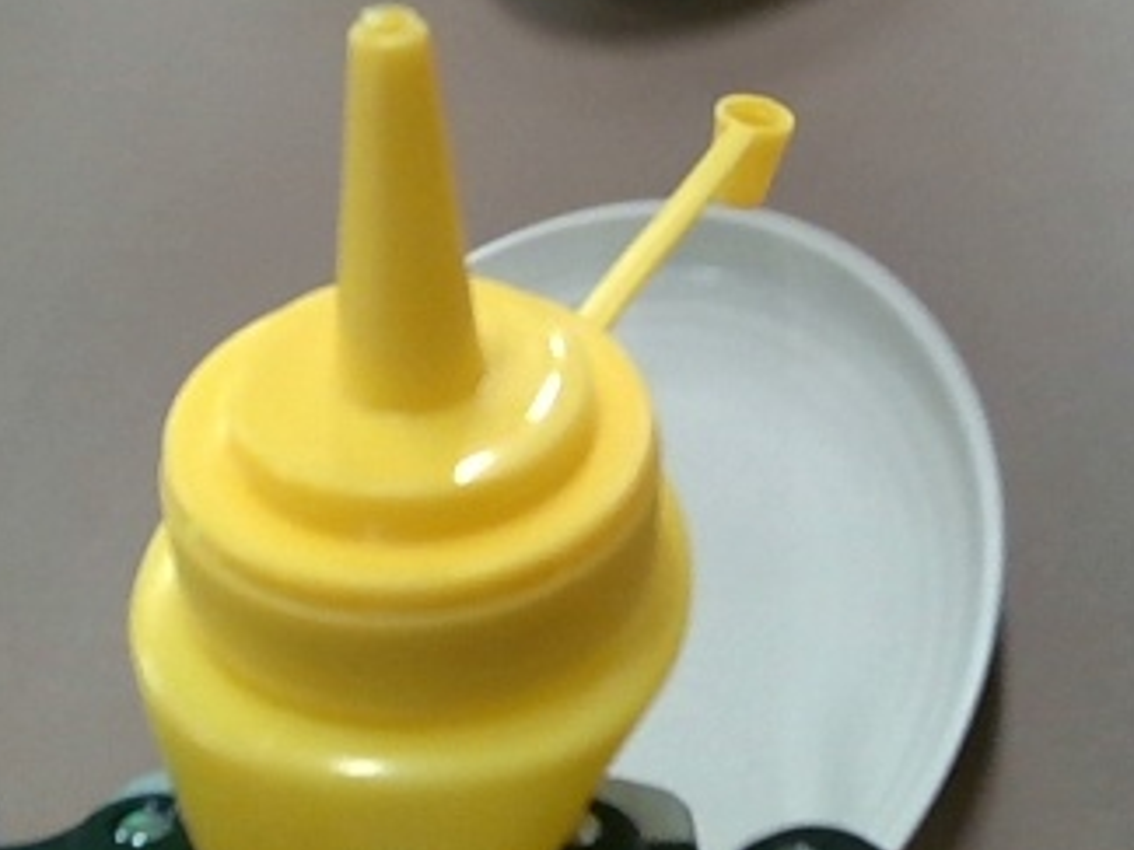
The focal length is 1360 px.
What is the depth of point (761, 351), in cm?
32.8
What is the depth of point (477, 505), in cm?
9.3
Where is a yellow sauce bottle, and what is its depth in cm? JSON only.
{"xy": [411, 603], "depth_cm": 9.0}
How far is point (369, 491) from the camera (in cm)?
9.3
